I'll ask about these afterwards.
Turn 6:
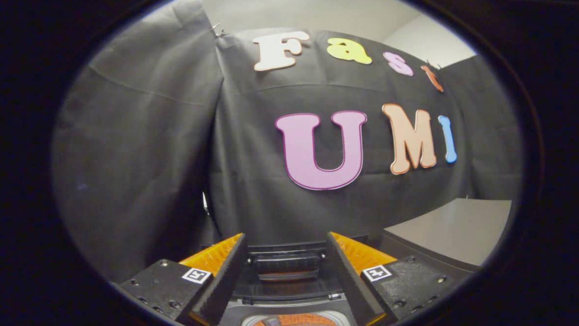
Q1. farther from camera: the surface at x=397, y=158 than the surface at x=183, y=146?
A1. yes

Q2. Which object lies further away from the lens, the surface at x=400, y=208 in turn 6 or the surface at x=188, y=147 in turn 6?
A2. Seen from the camera, of the surface at x=400, y=208 in turn 6 and the surface at x=188, y=147 in turn 6 the further one is the surface at x=400, y=208 in turn 6.

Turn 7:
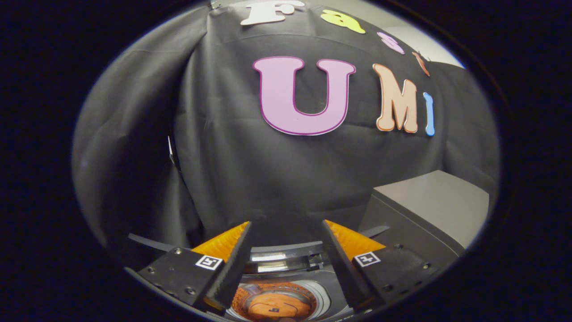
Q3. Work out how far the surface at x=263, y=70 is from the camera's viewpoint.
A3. The surface at x=263, y=70 has a depth from the camera of 33.0 centimetres.

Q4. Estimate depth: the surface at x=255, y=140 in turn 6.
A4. Measured from the camera, the surface at x=255, y=140 in turn 6 is 52.9 centimetres away.

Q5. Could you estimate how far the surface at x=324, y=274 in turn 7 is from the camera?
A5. The surface at x=324, y=274 in turn 7 appears at a camera distance of 23.4 centimetres.

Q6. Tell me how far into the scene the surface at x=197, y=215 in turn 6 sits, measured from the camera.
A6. As far as I can tell, the surface at x=197, y=215 in turn 6 is 37.3 centimetres from the camera.

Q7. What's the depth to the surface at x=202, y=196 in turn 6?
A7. As far as I can tell, the surface at x=202, y=196 in turn 6 is 42.5 centimetres from the camera.

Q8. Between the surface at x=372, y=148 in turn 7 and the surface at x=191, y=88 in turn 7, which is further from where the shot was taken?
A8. Comparing the surface at x=372, y=148 in turn 7 and the surface at x=191, y=88 in turn 7, the more distant object is the surface at x=372, y=148 in turn 7.

